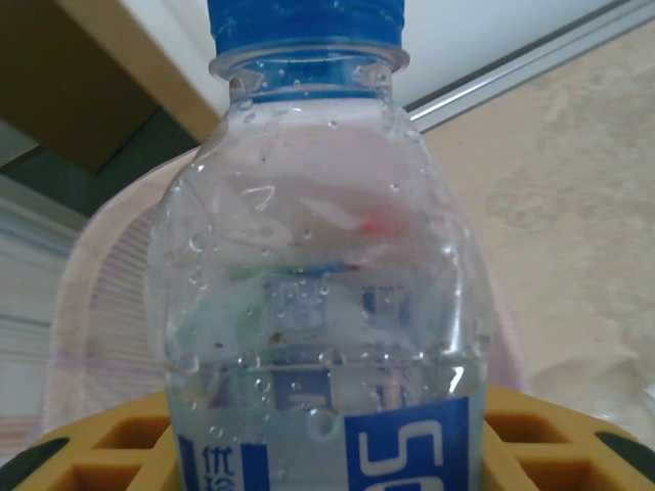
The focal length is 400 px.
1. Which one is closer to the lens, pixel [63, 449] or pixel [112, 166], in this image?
pixel [63, 449]
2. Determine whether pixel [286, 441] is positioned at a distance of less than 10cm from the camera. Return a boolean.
true
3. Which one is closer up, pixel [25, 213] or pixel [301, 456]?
pixel [301, 456]
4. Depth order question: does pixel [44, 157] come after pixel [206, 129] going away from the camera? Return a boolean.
true
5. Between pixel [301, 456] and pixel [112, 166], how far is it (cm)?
206.7
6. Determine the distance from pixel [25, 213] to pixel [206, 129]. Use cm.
24.5
